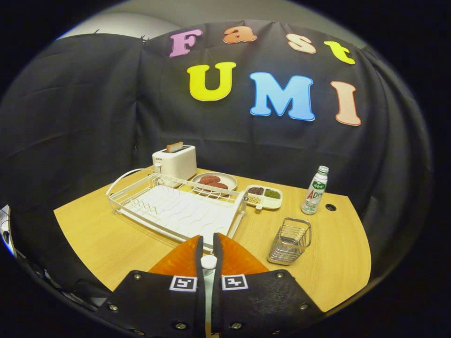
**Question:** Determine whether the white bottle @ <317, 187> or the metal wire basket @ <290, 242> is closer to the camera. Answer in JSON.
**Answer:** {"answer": "metal wire basket"}

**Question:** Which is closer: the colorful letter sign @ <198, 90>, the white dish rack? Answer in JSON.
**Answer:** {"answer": "white dish rack"}

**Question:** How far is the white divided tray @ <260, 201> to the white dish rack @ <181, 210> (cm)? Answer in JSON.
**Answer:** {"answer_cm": 28.8}

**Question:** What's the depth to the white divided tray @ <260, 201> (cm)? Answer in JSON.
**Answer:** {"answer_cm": 54.2}

